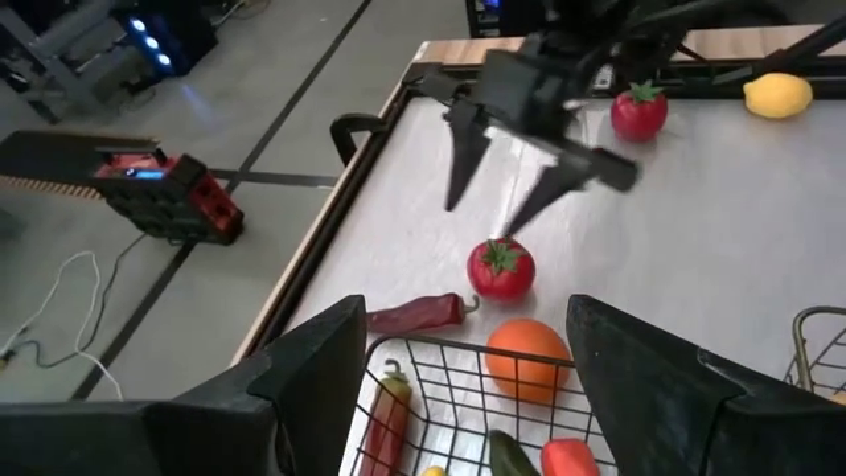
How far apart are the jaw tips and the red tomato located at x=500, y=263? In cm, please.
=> 33 centimeters
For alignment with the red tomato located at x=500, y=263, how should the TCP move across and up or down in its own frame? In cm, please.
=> 6 centimeters right, 11 centimeters down
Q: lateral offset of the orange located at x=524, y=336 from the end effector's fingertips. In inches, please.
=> 3 inches right
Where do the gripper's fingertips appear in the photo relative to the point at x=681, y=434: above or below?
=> above
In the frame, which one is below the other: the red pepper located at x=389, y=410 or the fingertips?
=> the red pepper located at x=389, y=410
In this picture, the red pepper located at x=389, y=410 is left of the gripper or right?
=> left
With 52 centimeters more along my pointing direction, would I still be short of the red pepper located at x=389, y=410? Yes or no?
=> no
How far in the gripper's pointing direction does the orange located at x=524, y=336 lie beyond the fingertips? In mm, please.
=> 222 millimeters
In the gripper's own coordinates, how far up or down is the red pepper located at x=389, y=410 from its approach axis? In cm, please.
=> 22 centimeters down
